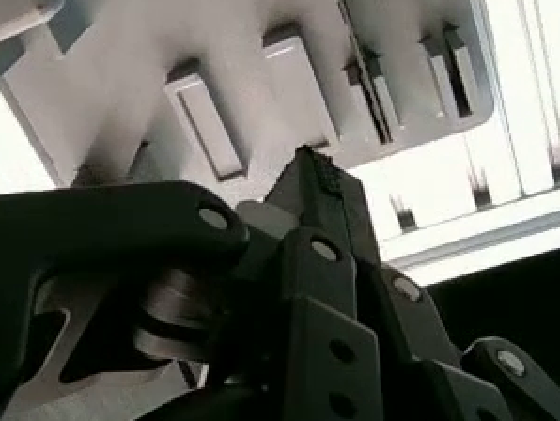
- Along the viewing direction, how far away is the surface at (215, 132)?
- 349 mm
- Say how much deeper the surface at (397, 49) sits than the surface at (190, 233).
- 229 mm
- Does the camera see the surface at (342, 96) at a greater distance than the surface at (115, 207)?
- Yes
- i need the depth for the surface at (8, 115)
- 363 mm
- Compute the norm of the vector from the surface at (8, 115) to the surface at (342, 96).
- 162 mm
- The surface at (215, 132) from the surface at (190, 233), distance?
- 244 mm
